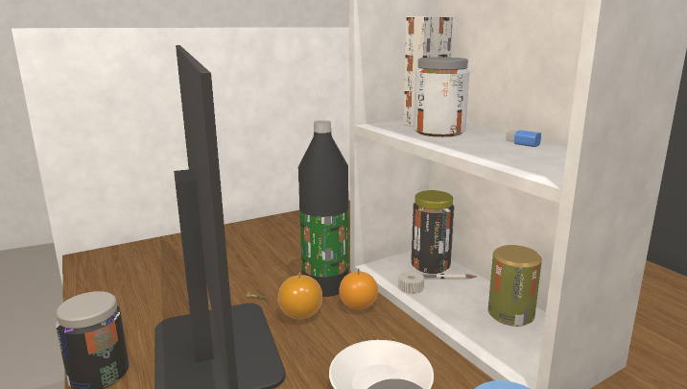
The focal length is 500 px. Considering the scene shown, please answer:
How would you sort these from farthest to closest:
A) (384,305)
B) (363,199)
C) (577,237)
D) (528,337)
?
(363,199) → (384,305) → (528,337) → (577,237)

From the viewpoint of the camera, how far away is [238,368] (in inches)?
28.12

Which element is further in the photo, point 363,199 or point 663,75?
point 363,199

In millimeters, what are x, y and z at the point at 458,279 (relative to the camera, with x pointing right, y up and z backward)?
(214, -157, -931)

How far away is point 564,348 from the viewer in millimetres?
609

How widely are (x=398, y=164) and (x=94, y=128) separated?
630 mm

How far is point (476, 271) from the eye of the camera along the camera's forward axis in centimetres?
95.1

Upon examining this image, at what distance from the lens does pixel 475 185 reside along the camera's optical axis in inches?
35.91

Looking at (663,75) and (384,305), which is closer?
(663,75)

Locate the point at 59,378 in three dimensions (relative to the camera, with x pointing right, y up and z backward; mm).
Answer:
(-1148, -746, -2090)

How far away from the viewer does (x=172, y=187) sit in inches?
45.53

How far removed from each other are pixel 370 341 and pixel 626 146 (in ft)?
1.422

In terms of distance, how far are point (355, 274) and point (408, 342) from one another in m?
0.147

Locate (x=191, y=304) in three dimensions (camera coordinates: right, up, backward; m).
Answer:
(-0.208, -0.151, -0.697)

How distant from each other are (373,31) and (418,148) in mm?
249

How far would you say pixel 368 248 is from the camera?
992 millimetres

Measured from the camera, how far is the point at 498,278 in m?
0.776

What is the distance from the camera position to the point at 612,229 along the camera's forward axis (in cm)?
59.3

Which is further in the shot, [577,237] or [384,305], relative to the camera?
[384,305]

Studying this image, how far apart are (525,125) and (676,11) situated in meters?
0.279

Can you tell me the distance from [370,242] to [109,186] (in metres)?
0.577

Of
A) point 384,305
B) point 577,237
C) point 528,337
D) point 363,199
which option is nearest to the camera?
point 577,237

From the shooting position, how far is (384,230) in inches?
39.34
